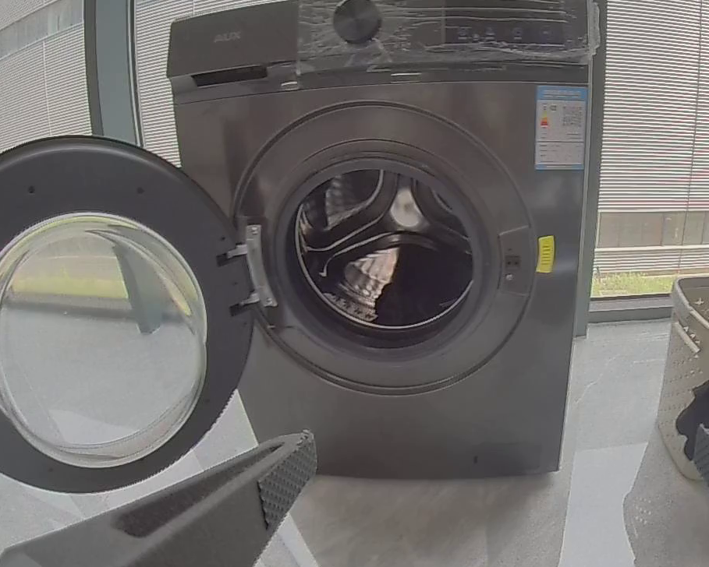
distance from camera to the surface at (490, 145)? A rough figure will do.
477 mm
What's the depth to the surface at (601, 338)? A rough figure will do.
1077 mm
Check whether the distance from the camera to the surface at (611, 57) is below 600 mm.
no
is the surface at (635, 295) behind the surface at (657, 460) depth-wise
yes
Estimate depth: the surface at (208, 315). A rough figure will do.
591 mm
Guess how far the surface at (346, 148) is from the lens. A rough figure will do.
534 mm
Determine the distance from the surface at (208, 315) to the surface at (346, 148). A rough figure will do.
298 mm
